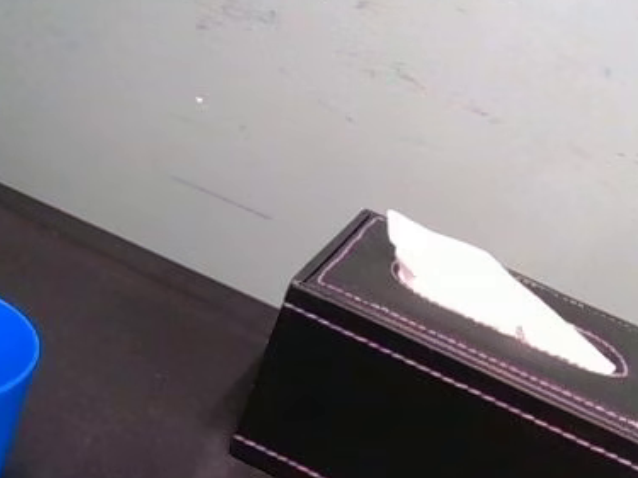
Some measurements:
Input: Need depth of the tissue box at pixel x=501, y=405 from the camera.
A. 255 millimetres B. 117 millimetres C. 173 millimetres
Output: A. 255 millimetres
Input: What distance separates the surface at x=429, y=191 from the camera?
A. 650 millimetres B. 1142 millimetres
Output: A. 650 millimetres
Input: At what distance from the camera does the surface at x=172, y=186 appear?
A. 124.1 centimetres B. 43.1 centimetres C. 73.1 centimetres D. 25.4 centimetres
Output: C. 73.1 centimetres
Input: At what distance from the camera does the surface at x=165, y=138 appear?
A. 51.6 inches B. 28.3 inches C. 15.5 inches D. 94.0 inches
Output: B. 28.3 inches
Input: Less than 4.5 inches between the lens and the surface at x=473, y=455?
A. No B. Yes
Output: A. No
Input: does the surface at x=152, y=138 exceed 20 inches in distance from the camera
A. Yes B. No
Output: A. Yes
